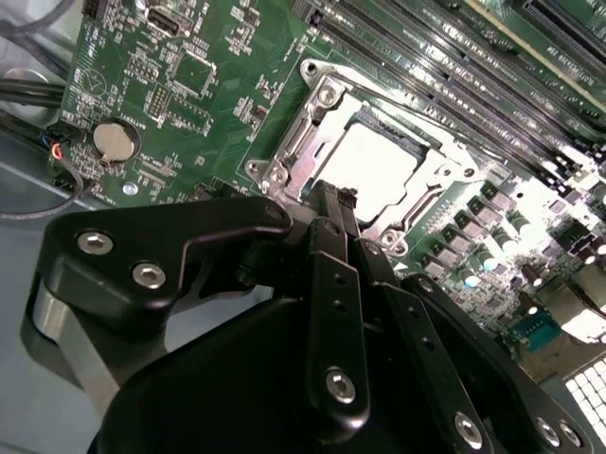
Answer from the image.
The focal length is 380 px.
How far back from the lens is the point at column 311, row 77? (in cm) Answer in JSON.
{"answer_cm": 16.8}
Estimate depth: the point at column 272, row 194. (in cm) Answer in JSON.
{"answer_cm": 19.6}
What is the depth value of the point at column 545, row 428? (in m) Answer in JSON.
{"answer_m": 0.077}
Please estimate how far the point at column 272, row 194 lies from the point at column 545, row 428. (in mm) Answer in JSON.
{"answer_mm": 148}
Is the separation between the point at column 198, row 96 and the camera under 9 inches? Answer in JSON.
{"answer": true}
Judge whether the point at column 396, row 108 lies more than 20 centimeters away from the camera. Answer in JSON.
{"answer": false}
